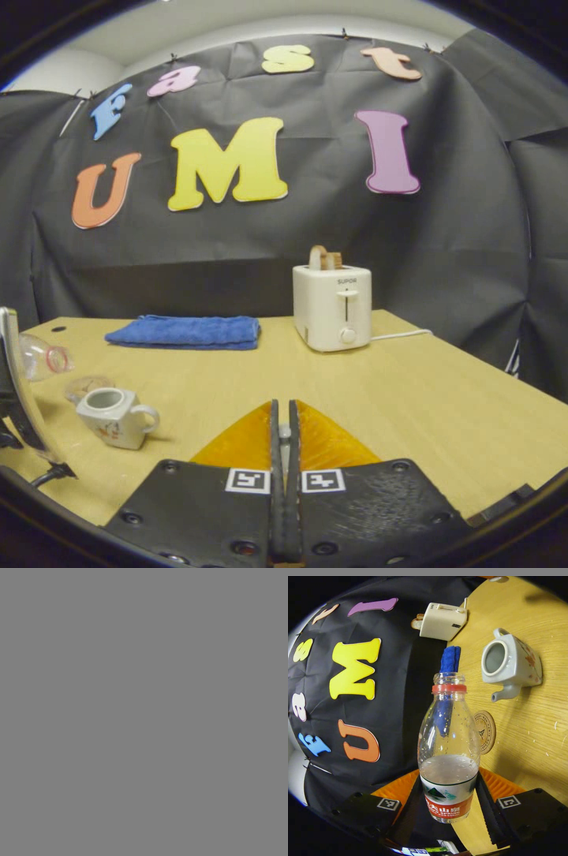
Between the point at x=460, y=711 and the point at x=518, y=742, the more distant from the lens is the point at x=518, y=742.
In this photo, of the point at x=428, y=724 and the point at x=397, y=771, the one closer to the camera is the point at x=428, y=724.
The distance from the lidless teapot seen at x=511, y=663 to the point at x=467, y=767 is 11 centimeters.
